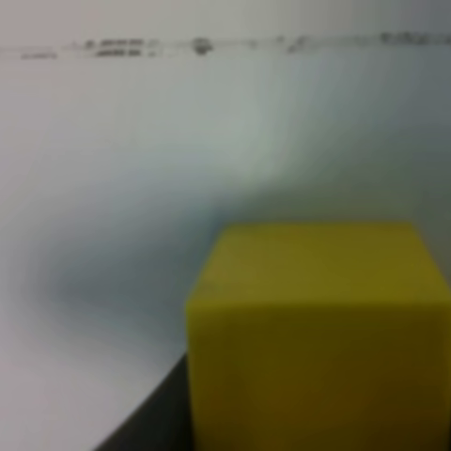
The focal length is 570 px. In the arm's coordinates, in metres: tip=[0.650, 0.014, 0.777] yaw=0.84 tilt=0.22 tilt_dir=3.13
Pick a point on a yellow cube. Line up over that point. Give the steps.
Yellow cube: at (319, 338)
Going straight down, the gripper lands at: (305, 368)
Error right in the picture ≈ 0.004 m
Error up in the picture ≈ 0.017 m
Picture right, in the arm's axes = (cos(yaw), sin(yaw)) = (cos(0.84), sin(0.84)) = (0.667, 0.745)
Picture up, in the arm's axes = (-sin(yaw), cos(yaw)) = (-0.745, 0.667)
Move = error right · picture right + error up · picture up = 0.004 · (0.667, 0.745) + 0.017 · (-0.745, 0.667) = (-0.010, 0.014) m
Target = tip + move = (0.650, 0.014) + (-0.010, 0.014) = (0.640, 0.028) m
Distance to move = √((-0.010)² + 0.014²) = 0.017 m
Already lined up (within 0.02 m)? 0.017 < 0.02, so yes
